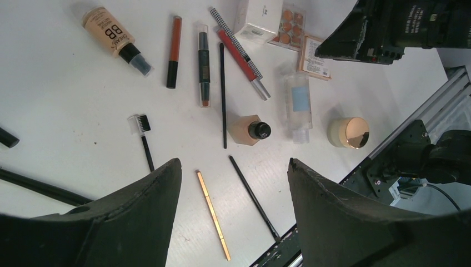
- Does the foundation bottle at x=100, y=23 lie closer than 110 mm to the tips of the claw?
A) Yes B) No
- B
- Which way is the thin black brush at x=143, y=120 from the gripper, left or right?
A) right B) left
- B
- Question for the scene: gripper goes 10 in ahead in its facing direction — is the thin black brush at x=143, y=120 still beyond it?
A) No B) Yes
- A
